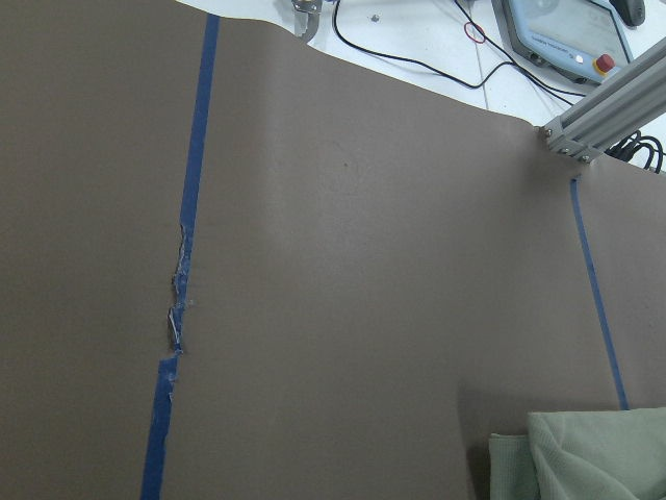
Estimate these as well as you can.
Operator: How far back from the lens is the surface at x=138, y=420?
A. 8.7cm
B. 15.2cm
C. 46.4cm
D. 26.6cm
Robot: D.
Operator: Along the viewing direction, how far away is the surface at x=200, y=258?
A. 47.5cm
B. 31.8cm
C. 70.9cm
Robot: B.
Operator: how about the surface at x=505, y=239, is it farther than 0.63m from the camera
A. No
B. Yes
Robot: A.
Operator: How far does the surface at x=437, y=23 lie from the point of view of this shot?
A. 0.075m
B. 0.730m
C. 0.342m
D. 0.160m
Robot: B.
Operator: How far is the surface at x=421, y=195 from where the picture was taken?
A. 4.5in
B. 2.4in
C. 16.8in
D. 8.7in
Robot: C.
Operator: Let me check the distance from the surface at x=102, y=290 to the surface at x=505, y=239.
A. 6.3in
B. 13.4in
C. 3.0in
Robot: B.
